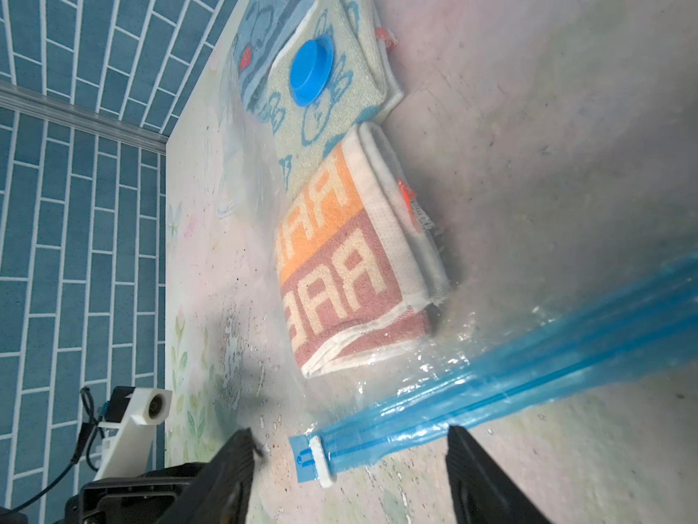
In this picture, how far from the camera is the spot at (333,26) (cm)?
23.3cm
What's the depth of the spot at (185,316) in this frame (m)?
0.535m
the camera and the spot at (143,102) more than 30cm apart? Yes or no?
Yes
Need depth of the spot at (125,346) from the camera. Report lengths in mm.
599mm
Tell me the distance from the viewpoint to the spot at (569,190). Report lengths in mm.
143mm
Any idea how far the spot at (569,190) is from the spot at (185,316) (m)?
0.581m
